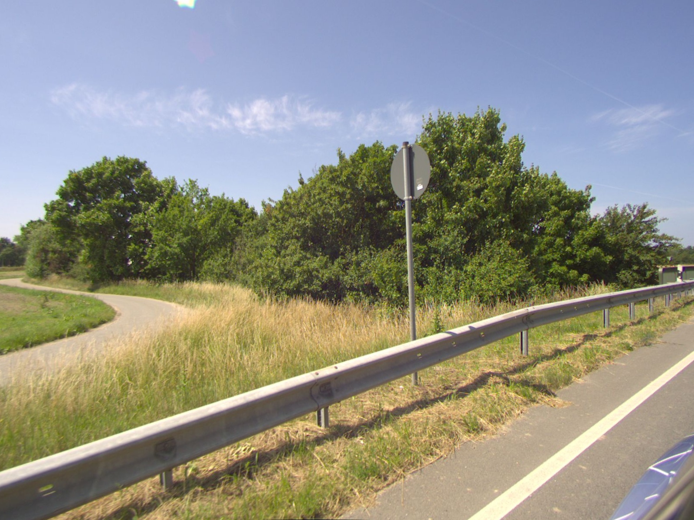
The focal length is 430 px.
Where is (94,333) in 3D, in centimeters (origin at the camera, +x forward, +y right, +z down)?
(1378, -839, 235)

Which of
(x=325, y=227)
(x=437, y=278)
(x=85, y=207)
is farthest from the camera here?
(x=85, y=207)

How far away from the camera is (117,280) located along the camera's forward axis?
121 ft

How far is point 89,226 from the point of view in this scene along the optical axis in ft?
109

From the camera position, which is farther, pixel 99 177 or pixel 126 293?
pixel 99 177

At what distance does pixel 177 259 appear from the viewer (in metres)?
32.2

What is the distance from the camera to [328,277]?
16.2 m

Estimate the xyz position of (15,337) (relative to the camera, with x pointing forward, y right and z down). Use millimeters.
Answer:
(11691, -9458, 2148)

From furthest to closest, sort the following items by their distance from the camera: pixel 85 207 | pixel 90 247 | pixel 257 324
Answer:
pixel 90 247 → pixel 85 207 → pixel 257 324

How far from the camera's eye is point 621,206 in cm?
3141

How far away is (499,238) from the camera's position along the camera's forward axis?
1679 centimetres

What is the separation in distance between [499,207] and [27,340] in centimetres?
1682

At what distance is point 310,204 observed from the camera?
1845 cm

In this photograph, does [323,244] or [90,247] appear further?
[90,247]

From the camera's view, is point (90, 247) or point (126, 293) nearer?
point (126, 293)

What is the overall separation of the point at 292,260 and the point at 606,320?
11.0 meters

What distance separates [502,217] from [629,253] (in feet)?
59.1

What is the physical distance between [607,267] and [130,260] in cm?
3528

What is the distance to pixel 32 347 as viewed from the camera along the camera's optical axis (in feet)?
38.4

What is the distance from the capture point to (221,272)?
28713 mm

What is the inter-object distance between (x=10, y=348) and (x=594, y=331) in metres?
14.2

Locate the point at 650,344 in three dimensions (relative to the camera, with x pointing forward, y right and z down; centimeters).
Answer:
(778, 517, 139)

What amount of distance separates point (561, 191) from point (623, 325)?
73.6 ft
